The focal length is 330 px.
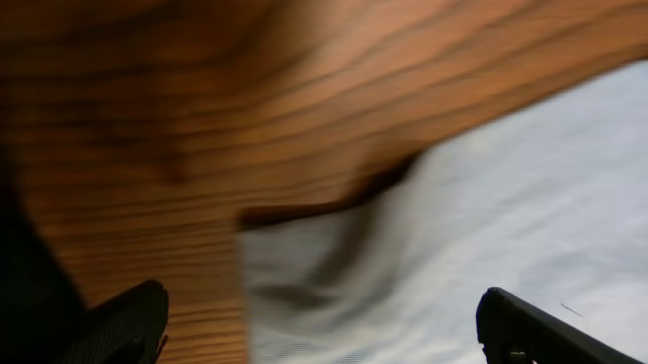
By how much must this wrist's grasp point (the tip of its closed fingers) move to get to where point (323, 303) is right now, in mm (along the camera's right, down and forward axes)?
(0, 22, 55)

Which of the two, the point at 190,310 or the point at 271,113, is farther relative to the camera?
the point at 190,310

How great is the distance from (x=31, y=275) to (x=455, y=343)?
0.628ft

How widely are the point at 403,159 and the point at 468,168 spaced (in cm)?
2.7

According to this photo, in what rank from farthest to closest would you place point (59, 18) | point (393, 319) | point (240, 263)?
point (393, 319), point (240, 263), point (59, 18)

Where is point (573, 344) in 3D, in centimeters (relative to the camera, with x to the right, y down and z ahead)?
(4.7, 3.1, 6.2)

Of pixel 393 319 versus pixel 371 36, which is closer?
pixel 371 36

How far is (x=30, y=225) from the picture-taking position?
11.8 cm

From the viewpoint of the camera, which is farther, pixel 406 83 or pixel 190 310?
pixel 190 310

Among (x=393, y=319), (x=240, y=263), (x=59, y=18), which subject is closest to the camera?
(x=59, y=18)

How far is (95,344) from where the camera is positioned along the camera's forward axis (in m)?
0.066

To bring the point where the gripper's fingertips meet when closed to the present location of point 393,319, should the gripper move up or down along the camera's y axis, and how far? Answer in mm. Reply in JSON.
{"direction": "down", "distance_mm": 33}

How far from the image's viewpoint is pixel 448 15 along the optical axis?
104mm

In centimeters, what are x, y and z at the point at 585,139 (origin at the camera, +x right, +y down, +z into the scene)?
(10.3, -1.7, 12.8)

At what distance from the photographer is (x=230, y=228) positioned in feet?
0.422

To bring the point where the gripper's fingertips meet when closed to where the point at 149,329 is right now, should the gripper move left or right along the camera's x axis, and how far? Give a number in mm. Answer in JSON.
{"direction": "left", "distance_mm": 46}

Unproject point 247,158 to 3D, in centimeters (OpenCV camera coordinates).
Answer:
(-2.8, -0.9, 11.7)

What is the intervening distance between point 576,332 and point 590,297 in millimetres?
136

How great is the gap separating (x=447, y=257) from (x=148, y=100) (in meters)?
0.133

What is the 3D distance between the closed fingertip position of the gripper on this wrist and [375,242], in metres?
0.050

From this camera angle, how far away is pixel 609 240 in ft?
0.501

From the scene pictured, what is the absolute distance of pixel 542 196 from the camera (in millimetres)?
138

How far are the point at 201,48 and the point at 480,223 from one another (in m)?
0.127

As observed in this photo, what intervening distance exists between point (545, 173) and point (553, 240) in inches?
1.46

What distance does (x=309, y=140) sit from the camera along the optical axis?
0.117m

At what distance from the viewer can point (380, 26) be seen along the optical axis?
0.339ft

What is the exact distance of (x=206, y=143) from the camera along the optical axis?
11.3cm
